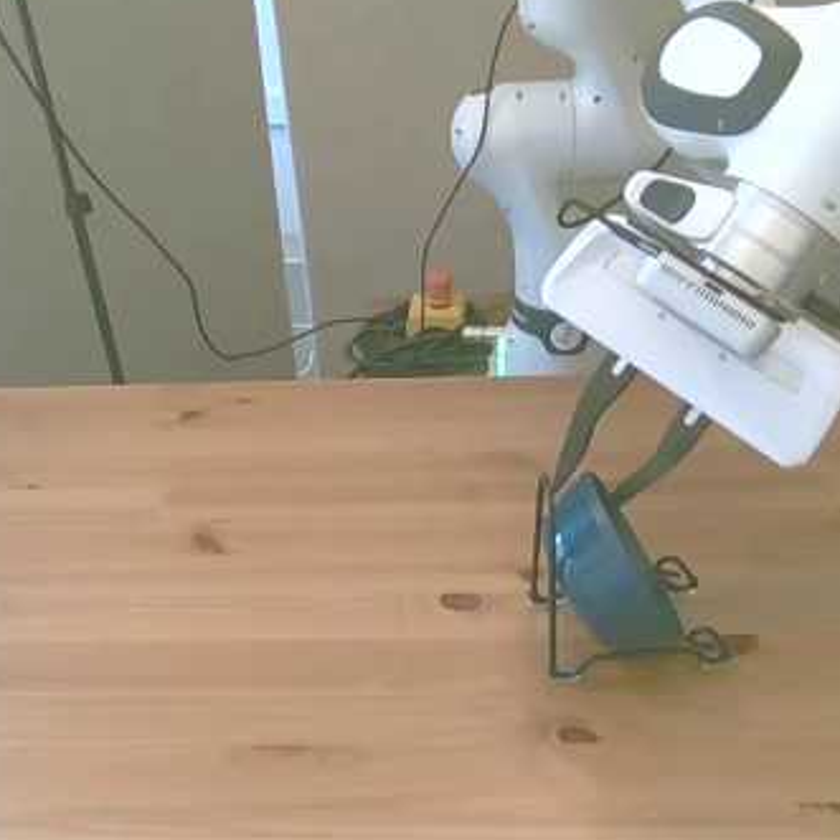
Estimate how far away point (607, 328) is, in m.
0.627
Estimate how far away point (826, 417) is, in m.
0.584
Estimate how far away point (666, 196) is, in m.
0.598
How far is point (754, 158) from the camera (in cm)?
58.2
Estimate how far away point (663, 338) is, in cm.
61.5
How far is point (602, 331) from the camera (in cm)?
62.9
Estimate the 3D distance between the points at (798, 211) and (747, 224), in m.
0.030
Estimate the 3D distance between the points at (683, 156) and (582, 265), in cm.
10.3
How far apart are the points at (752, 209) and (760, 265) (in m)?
0.032
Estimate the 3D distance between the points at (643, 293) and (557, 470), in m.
0.126
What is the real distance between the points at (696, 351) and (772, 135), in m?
0.131
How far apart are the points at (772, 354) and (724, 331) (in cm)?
3.1
